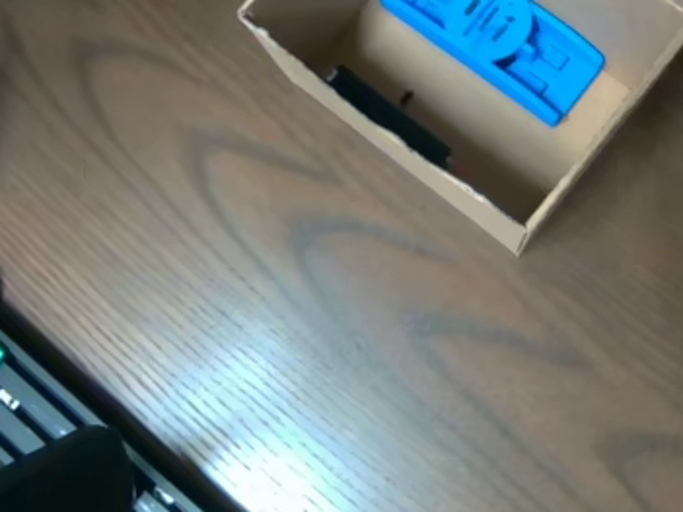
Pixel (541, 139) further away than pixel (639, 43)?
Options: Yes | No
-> Yes
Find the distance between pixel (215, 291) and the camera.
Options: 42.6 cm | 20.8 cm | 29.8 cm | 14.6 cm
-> 42.6 cm
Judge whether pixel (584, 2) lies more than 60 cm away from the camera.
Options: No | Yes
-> No
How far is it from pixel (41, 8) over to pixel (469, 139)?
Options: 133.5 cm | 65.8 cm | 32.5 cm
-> 32.5 cm
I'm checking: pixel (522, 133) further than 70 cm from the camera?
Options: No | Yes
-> No
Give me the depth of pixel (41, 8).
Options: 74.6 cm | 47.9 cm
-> 47.9 cm
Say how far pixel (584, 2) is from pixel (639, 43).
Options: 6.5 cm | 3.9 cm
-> 3.9 cm
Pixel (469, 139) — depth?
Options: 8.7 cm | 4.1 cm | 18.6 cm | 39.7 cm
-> 39.7 cm
